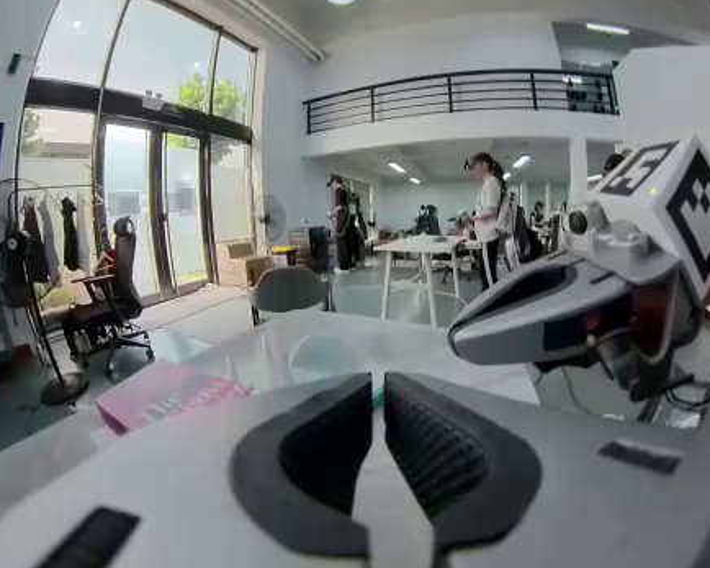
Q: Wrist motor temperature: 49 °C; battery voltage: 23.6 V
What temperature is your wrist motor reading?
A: 49 °C
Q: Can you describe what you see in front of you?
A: I see a gripper's jaws over a white table with a pink item on it, a second gripper to the right, and a large bright room with glass doors, chairs, fans and several people in the background.
Q: Kindly provide the distance between the point at (x=216, y=131) and the point at (x=319, y=356). In cm, please. Round it. Answer in JSON.
A: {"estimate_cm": 430}
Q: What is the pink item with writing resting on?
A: It is resting on the white table.
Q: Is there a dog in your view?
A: No, there isn't.
